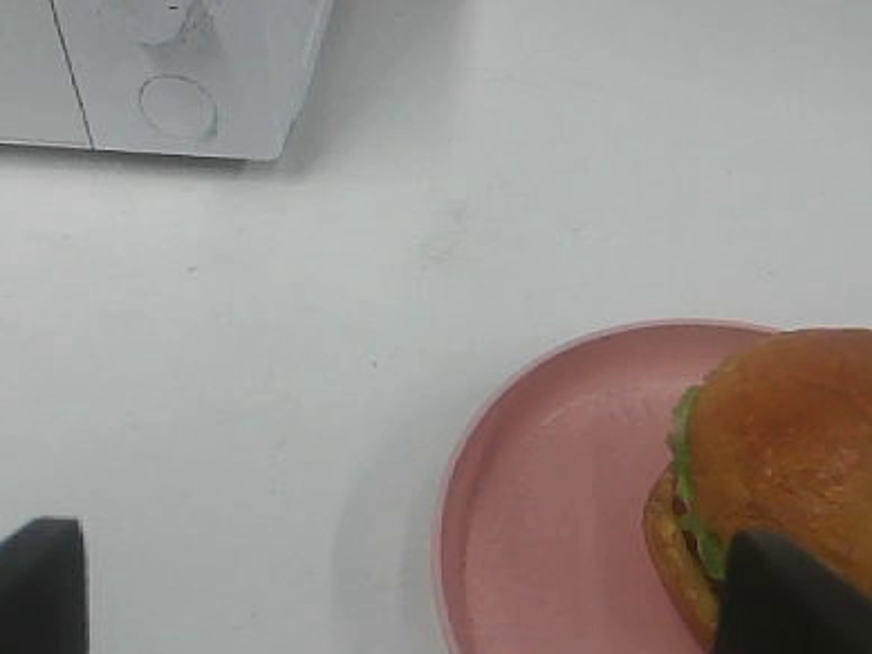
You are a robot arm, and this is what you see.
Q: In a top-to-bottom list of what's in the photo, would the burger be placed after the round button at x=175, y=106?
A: Yes
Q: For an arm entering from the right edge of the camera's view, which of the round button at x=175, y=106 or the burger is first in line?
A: The burger
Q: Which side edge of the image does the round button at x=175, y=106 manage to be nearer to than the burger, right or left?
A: Left
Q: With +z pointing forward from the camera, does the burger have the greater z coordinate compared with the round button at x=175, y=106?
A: No
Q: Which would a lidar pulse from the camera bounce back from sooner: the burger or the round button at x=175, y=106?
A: The burger
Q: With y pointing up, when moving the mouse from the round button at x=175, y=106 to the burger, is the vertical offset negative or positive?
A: Negative
